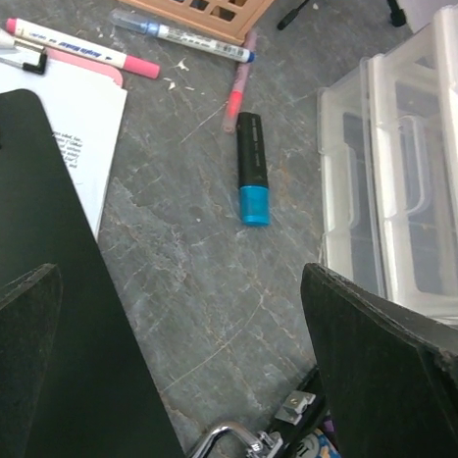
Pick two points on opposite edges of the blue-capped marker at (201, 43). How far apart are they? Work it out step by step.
True size ≈ 13.3 cm
Edges: (110, 14), (253, 60)
Size in the image = √((253 - 110)² + (60 - 14)²) = 150 px
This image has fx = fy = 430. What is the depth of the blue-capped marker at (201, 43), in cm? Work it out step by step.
Depth = focal length · true size / size in the image = 430 · 13.3 / 150 = 38.1 cm
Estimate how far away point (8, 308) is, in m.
0.10
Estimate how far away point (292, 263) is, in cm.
38.3
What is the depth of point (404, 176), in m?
0.34
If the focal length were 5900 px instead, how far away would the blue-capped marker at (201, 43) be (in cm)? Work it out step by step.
Depth = focal length · true size / size in the image = 5900 · 13.3 / 150 = 523.1 cm
